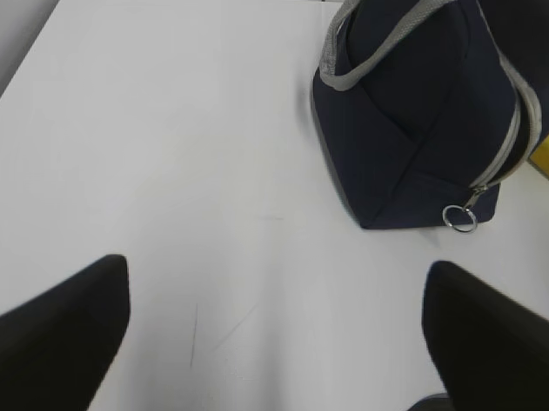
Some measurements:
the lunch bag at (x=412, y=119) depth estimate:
13.0 inches.
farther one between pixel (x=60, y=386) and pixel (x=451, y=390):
Pixel (x=451, y=390).
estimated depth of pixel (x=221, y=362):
13.0 inches.
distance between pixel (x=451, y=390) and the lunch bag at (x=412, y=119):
10.2 inches.
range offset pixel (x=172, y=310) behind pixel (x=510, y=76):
2.5 inches.
